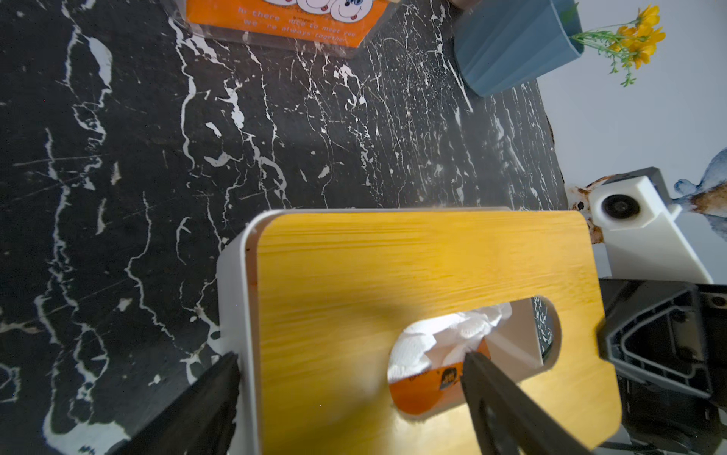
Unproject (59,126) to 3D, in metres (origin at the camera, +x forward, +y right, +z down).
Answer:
(0.129, -0.151, -0.046)

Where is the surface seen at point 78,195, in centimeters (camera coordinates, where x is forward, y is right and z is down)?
(12.9, -14.1, -1.3)

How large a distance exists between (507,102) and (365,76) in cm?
33.7

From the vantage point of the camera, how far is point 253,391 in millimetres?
81

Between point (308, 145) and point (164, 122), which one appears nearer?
point (164, 122)

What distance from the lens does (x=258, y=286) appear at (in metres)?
0.083

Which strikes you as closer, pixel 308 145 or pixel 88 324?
pixel 88 324

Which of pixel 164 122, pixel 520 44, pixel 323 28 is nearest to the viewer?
pixel 164 122

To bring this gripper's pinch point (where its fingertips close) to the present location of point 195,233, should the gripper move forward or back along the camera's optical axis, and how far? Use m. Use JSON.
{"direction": "forward", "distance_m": 0.060}

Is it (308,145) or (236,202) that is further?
(308,145)

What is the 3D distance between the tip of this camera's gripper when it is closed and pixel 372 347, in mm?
9

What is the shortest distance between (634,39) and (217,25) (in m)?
0.485

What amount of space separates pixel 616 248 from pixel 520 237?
159 mm

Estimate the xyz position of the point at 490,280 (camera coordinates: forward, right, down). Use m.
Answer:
(0.125, 0.067, 0.027)

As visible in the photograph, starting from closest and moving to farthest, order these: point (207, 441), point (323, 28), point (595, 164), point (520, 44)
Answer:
point (207, 441), point (323, 28), point (520, 44), point (595, 164)

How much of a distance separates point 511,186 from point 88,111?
1.615 ft

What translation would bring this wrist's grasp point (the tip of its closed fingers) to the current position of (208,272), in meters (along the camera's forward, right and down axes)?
(0.061, -0.091, -0.022)

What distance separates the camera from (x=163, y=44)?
161 mm

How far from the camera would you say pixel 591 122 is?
550 millimetres

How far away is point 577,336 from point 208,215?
0.238 meters

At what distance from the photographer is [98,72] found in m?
0.141

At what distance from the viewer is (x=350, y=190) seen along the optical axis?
0.749 feet

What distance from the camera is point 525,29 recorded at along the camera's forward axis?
0.297 metres

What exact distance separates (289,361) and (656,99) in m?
0.755

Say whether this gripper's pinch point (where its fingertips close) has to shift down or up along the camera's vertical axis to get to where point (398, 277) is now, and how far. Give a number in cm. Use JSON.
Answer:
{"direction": "up", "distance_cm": 2.9}

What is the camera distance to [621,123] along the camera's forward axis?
20.31 inches

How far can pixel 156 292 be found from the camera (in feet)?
0.463
